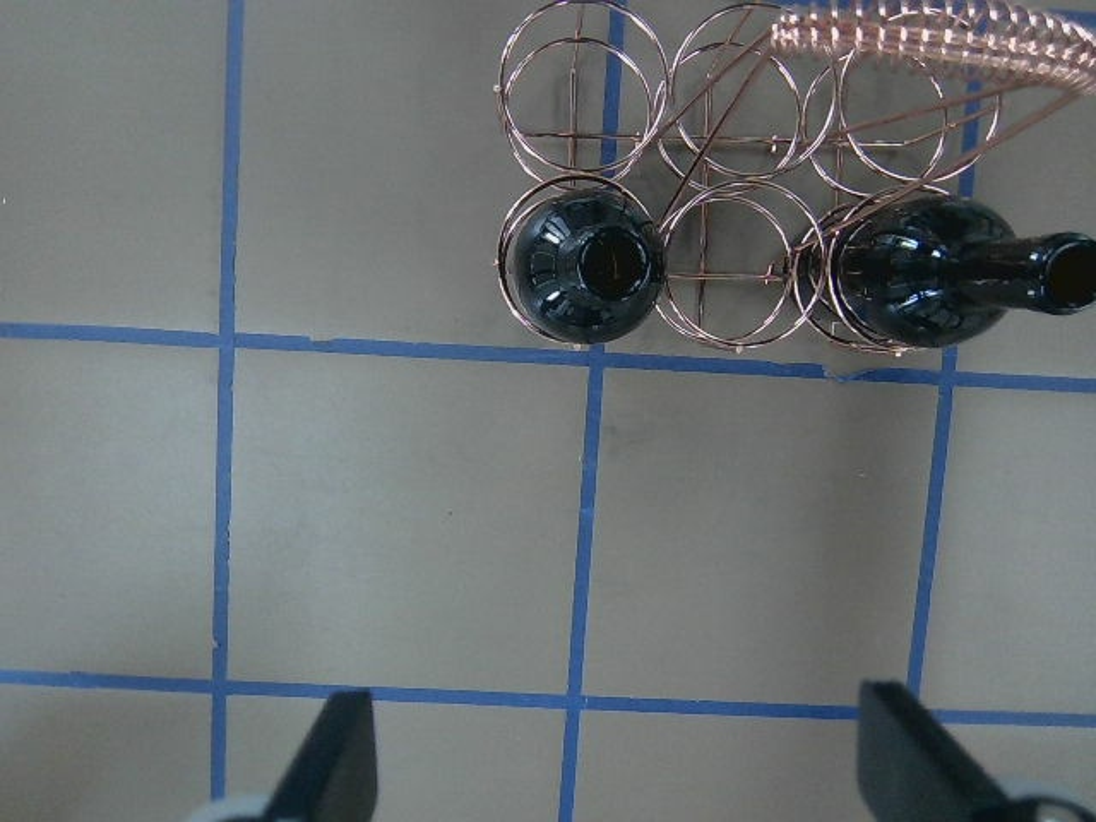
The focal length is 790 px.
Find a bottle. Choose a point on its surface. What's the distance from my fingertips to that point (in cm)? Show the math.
Where the fingertips would meet: at (611, 703), depth ≈ 16.0 cm
Bottle: at (588, 249), depth ≈ 26.7 cm
Ahead = object depth - fingertip depth = 26.7 - 16.0 = 10.7 cm
Right of the fingertips ≈ -0.1 cm
Down from the fingertips ≈ -11.3 cm
Straight-line distance = √(ahead² + right² + down²) = √(10.7² + (-0.1)² + (-11.3)²) = 15.6 cm
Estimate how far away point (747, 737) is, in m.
0.551
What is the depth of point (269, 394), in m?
0.521
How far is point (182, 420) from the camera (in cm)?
52.2
